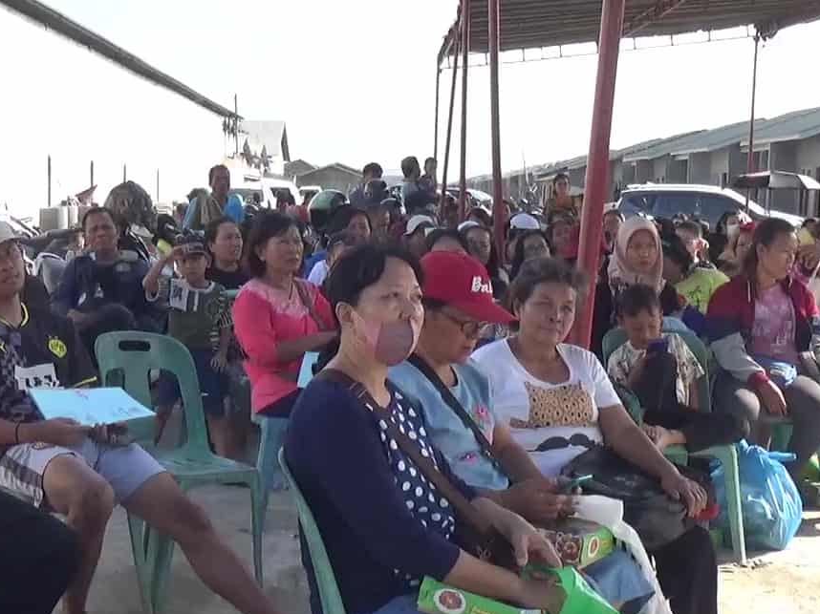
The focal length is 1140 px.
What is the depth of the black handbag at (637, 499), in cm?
297.7
